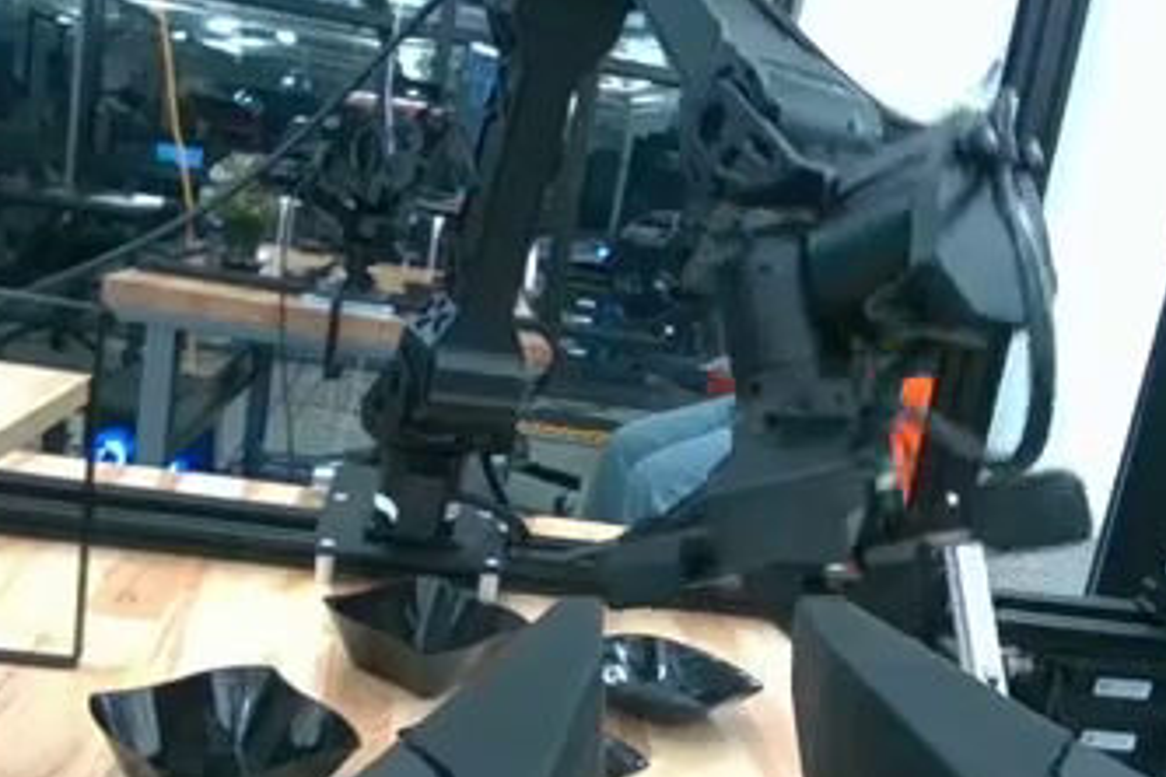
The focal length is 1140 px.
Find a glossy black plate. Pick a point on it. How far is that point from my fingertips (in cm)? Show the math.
Where the fingertips would meet: at (708, 660), depth ≈ 11.0 cm
Glossy black plate: at (225, 740), depth ≈ 50.1 cm
Forward = object depth − fingertip depth = 50.1 − 11.0 = 39.1 cm
Right of the fingertips ≈ -17.7 cm
Down from the fingertips ≈ 10.4 cm
Straight-line distance = √(forward² + right² + down²) = √(39.1² + (-17.7)² + 10.4²) = 44.2 cm
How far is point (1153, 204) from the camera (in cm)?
344.5
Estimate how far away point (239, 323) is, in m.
2.088
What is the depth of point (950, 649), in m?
0.783
